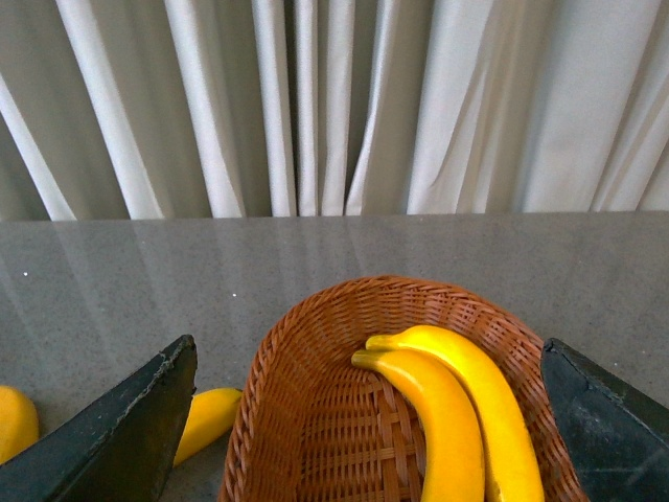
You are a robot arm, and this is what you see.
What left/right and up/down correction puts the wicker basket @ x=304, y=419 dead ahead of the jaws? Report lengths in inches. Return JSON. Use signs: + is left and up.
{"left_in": 1.3, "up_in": -8.6}

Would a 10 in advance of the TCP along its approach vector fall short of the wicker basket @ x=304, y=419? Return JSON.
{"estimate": false}

